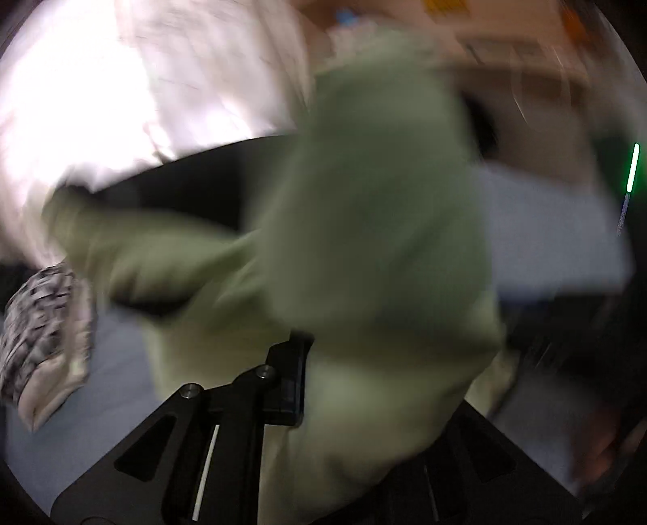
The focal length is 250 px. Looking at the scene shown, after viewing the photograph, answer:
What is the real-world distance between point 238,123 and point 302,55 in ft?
2.087

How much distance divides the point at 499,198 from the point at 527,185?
12.4 centimetres

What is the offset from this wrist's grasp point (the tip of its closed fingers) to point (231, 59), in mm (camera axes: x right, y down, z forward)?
(-524, -1281, 996)

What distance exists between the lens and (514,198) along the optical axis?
0.384m

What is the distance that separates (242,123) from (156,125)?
55.2 centimetres

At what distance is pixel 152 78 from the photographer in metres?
0.976

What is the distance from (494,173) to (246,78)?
4.830ft

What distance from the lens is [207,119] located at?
1.269 m

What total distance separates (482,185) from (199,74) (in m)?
1.586

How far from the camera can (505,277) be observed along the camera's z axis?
276mm

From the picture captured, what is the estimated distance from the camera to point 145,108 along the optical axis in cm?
105.2

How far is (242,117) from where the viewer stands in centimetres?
134.2

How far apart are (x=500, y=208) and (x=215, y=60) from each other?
164.9cm

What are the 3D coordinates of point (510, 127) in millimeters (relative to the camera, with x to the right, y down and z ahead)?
(1013, -698, 889)

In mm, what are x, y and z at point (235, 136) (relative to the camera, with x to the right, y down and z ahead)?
(-505, -778, 1383)

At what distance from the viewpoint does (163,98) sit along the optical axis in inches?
42.42

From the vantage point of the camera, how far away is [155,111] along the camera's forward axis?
109.6cm

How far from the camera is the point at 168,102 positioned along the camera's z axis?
1105 millimetres

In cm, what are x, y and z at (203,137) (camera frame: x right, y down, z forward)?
(-69.4, -76.0, 131.0)
